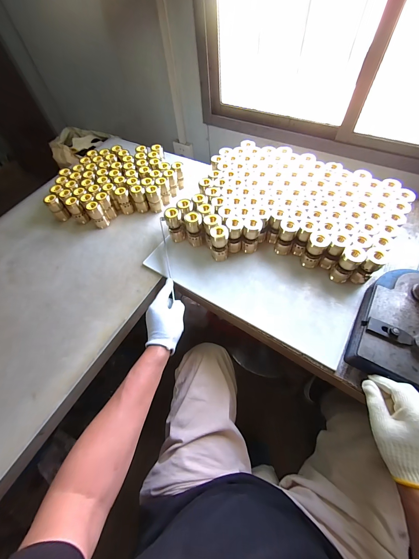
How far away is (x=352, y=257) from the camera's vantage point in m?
0.506

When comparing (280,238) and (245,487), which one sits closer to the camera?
(245,487)

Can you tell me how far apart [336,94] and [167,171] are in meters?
0.512

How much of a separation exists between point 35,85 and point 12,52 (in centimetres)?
13.4

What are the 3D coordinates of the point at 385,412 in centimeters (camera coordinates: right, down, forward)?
(28.9, 21.9, 39.8)

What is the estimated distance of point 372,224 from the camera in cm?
54.2

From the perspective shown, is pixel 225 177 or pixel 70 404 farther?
pixel 225 177

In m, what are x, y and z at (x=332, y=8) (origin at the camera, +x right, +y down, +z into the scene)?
(0.285, -0.630, 0.564)

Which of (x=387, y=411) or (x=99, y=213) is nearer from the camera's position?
(x=387, y=411)

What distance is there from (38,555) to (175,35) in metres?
1.103

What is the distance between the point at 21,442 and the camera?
43.5 cm

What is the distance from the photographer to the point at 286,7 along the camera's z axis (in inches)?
23.79

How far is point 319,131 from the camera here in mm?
724

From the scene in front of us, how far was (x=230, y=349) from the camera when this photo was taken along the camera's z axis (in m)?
1.217

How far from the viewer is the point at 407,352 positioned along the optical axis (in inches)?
17.24

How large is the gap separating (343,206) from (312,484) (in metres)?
0.623

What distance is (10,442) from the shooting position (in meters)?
0.433

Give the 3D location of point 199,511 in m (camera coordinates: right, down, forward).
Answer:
(-0.015, 0.362, 0.379)

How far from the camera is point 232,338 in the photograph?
3.991ft

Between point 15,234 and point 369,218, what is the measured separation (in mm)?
946

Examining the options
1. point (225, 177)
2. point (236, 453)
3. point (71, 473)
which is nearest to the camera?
point (71, 473)

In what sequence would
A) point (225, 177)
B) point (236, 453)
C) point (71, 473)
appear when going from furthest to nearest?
point (225, 177) → point (236, 453) → point (71, 473)

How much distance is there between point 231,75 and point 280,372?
1155 millimetres
